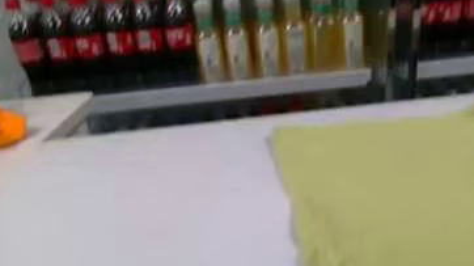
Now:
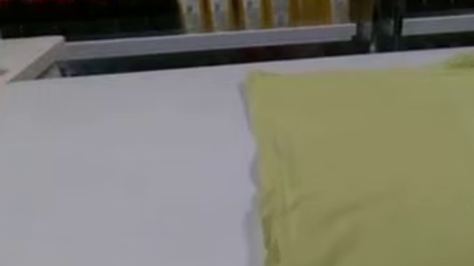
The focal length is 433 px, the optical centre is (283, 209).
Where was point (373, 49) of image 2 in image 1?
[389, 92]
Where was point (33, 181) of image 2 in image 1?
[73, 243]
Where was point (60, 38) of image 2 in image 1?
[89, 95]
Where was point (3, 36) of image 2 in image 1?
[34, 93]
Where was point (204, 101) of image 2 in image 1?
[233, 156]
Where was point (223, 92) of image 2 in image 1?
[250, 146]
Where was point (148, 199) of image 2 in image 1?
[187, 261]
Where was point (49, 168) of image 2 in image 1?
[87, 229]
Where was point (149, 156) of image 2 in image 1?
[184, 215]
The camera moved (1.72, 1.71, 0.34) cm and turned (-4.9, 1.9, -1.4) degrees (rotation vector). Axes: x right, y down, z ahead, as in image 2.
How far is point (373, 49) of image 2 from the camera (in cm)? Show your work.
In image 1: (389, 92)
Lens distortion: small
With the camera's turn undone = (389, 92) rotated by (4.9, -1.9, 1.4) degrees = (380, 55)
Disparity in x = 380 − 373 = 7 px, too small to triangulate
Depth ≈ 102.2 cm
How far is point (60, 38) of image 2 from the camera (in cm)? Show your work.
In image 1: (89, 95)
Lens distortion: small
With the camera's turn undone = (89, 95) rotated by (4.9, -1.9, 1.4) degrees = (69, 47)
Disparity in x = 69 − 60 = 9 px, too small to triangulate
Depth ≈ 79.3 cm
